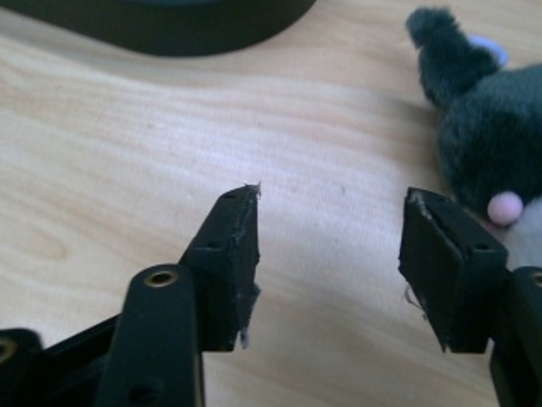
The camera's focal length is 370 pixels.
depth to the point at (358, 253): 140 millimeters.
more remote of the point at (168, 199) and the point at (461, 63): The point at (168, 199).
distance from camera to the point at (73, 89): 171 millimeters.
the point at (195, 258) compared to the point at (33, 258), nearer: The point at (195, 258).
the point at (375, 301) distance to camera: 134 millimeters.
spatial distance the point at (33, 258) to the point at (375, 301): 127 millimeters.
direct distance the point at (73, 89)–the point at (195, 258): 137 millimeters.
